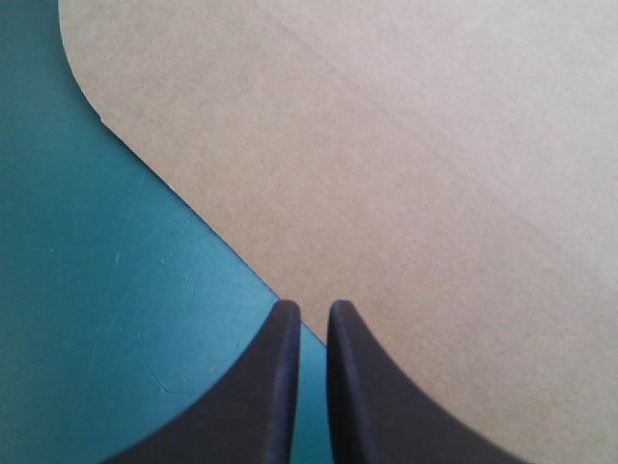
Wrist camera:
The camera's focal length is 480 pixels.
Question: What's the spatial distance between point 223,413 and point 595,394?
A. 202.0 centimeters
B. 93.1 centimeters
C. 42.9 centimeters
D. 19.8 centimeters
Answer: D.

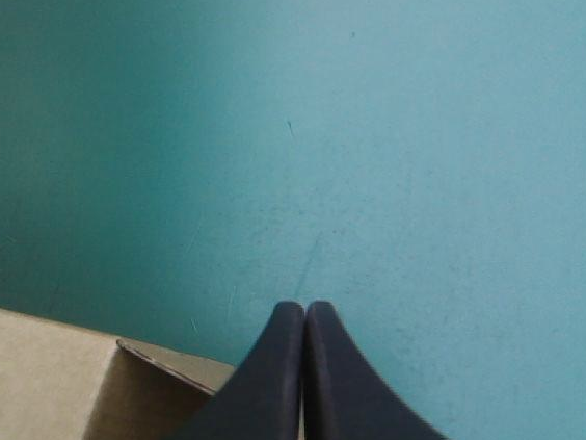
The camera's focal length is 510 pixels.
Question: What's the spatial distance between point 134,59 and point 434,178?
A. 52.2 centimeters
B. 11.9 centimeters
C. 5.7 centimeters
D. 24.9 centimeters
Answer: D.

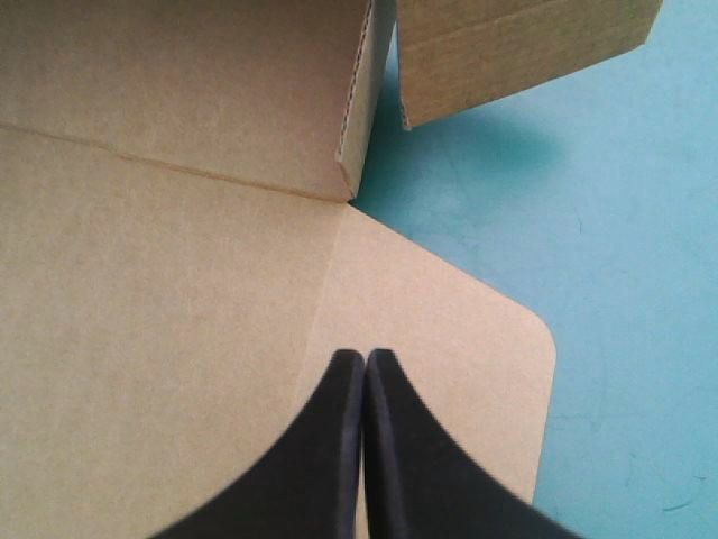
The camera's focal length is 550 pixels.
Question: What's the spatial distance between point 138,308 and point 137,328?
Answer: 0.9 centimeters

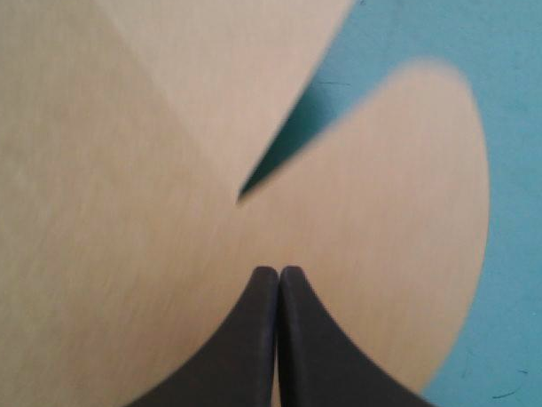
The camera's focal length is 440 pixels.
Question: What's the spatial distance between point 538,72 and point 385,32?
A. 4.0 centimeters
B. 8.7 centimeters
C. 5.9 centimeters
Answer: B.

